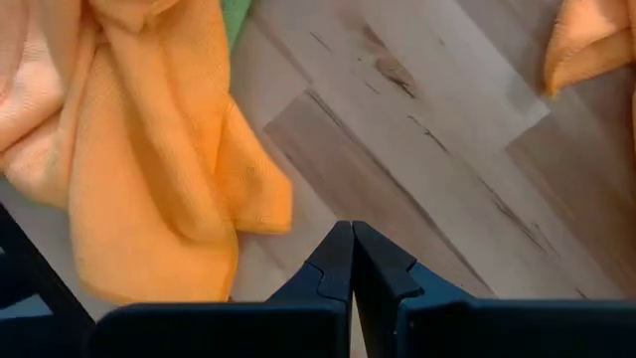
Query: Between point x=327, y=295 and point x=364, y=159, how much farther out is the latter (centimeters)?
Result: 13.5cm
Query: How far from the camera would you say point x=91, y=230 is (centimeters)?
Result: 16.5cm
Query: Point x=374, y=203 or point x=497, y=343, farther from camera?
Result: point x=374, y=203
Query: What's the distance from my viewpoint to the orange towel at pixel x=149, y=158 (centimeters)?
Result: 17.3cm
